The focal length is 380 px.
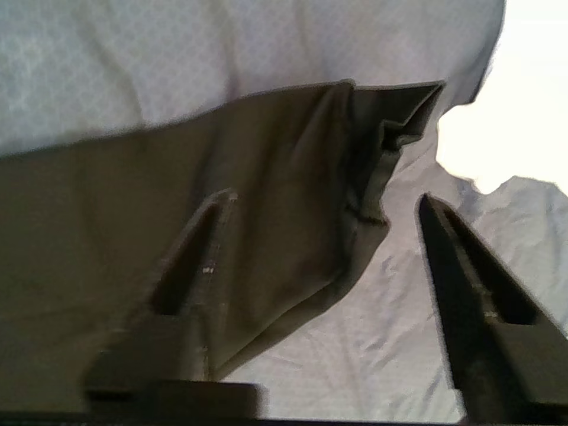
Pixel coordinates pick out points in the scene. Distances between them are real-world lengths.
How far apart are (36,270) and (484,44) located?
0.391m

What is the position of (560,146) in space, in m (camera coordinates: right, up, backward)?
(0.298, 0.072, -0.400)

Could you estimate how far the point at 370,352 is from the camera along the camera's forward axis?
12.03 inches

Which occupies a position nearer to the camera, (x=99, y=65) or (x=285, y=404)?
(x=99, y=65)

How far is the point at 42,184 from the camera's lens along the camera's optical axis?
7.44 inches

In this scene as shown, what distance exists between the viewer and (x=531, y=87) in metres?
0.370

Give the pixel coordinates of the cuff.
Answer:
(382,129)

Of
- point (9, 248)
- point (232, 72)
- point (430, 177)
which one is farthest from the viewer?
point (430, 177)

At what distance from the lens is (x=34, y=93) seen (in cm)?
19.2

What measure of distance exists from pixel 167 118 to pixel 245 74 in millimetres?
58

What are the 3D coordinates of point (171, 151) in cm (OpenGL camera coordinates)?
(-6.4, 3.5, -21.8)

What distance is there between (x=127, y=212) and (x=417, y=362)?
0.276m

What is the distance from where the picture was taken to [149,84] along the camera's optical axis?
21.7 centimetres

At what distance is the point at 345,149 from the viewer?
0.268 meters

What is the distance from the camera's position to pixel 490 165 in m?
0.363

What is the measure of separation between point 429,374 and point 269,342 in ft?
0.579

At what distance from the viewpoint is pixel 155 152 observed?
0.703ft

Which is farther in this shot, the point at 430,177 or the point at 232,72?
the point at 430,177
